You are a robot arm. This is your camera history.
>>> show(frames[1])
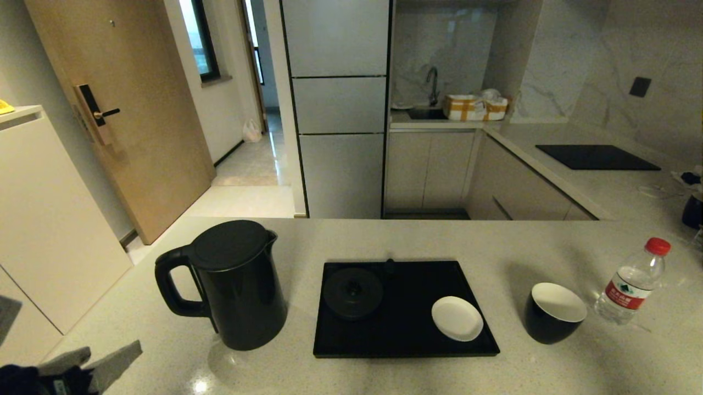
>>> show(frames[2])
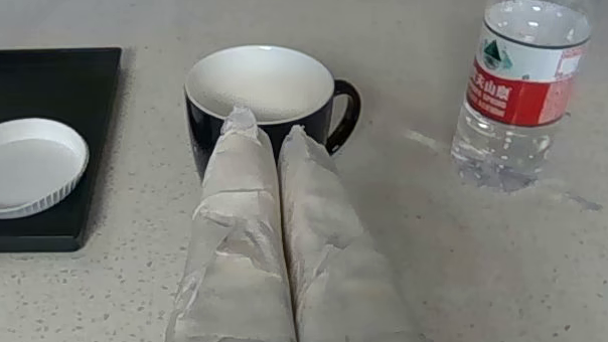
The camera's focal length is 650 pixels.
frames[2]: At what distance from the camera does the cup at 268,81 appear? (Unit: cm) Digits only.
45.7

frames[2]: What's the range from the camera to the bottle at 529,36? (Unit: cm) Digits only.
41.0

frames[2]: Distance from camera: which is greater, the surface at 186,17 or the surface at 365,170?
surface at 186,17

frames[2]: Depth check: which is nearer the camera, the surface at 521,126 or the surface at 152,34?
surface at 521,126

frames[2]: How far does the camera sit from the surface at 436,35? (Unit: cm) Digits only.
63.1

